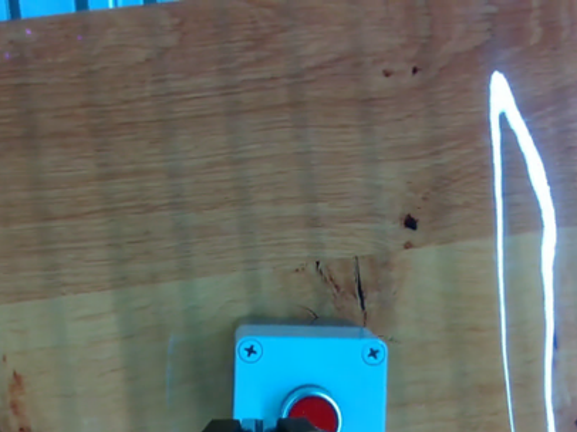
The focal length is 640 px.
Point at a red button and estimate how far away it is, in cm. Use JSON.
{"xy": [310, 407], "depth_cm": 30.1}
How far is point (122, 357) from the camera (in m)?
0.391
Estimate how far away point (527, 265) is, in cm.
40.0
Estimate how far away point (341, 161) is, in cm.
39.2
